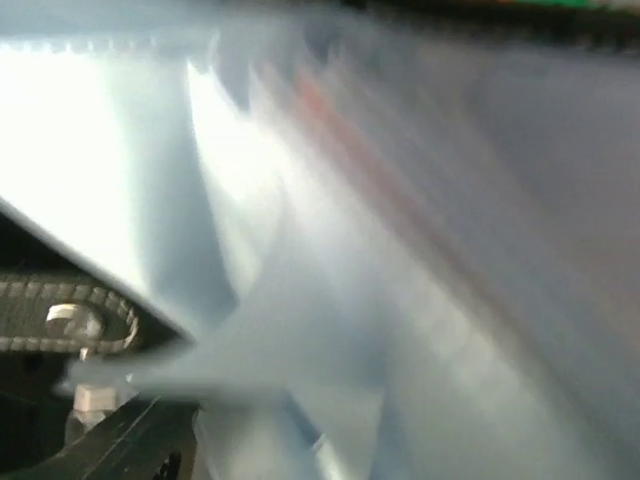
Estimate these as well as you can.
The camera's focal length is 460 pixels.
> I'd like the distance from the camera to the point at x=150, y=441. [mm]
approx. 78 mm
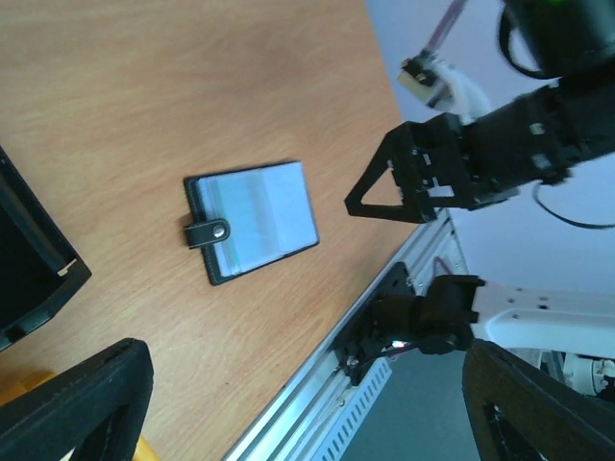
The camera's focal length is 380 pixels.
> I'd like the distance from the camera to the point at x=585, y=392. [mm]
approx. 1193 mm
